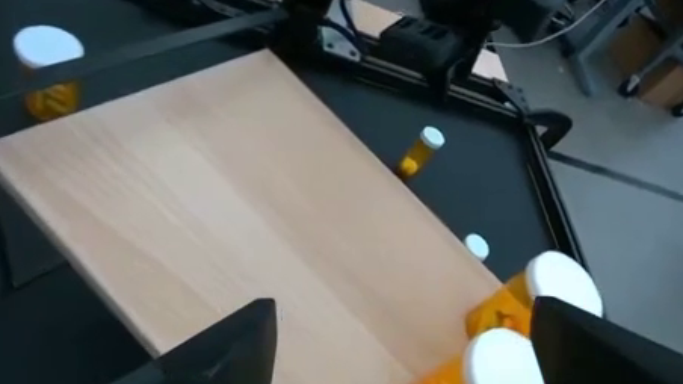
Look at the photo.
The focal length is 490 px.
### how much do we shift the wrist sideways to center the fingers on the white cap located at (46,46)
Reply in plain English.
Lining my fingers up with the white cap located at (46,46) takes a sideways move of 0.246 m left.

### From the camera, how far is the white cap located at (46,46)? Reply in plain English.
By my estimate, the white cap located at (46,46) is 0.368 m from the camera.

